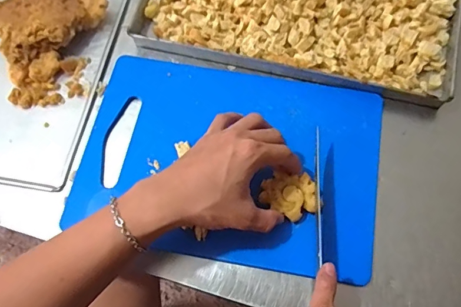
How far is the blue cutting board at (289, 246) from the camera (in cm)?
48.5
